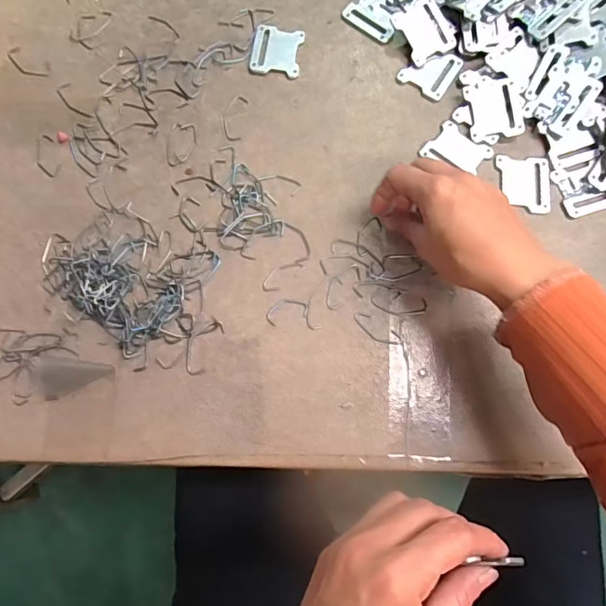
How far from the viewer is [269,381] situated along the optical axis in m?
0.352

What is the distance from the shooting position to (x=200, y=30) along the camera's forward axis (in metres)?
0.433

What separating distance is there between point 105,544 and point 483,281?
103.9 cm

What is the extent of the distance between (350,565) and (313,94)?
363 millimetres

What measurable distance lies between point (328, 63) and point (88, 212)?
24.5 centimetres

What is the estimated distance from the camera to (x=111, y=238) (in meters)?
0.380

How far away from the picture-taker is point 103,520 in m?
1.014

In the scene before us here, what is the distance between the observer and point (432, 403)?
0.350m

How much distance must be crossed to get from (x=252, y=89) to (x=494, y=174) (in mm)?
220

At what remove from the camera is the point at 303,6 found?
442mm

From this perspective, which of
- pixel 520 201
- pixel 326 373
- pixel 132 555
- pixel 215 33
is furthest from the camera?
pixel 132 555

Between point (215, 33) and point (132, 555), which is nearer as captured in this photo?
point (215, 33)

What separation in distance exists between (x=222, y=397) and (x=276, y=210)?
15.5 cm

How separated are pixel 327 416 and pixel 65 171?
0.967 ft

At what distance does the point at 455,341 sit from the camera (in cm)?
36.0

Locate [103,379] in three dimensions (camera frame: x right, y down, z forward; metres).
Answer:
(-0.147, 0.057, 0.351)

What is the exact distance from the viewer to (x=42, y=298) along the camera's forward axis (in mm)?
365

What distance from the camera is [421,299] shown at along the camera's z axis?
0.369 meters

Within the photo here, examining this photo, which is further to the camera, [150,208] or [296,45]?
[296,45]

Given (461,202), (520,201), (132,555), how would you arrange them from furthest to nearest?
1. (132,555)
2. (520,201)
3. (461,202)

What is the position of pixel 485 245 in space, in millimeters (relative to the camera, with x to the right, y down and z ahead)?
(109, -34, 283)

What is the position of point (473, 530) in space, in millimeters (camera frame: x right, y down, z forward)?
(81, 108, 226)

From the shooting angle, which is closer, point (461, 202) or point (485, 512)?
point (461, 202)
